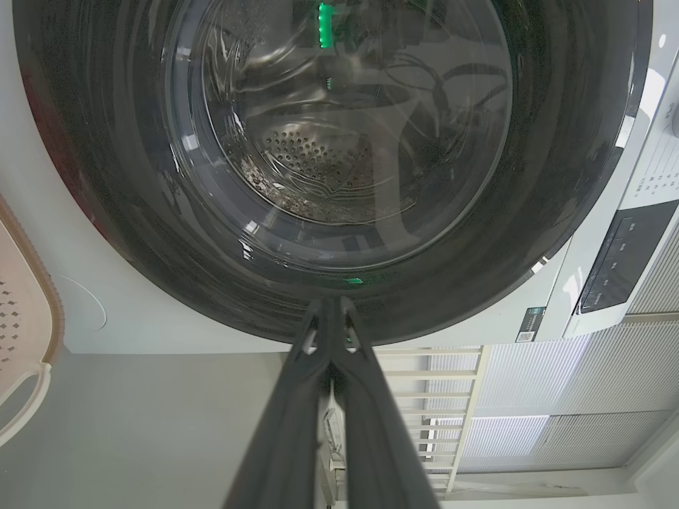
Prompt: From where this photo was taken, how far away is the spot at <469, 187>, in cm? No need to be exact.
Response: ~37 cm.

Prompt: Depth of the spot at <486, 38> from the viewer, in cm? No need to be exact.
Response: ~29 cm.

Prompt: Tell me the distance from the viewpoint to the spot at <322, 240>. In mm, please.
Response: ~424 mm.

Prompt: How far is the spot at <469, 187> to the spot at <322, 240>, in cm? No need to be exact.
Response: ~18 cm.

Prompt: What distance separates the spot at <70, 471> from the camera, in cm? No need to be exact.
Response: ~54 cm.

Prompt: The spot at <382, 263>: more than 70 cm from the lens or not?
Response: No.

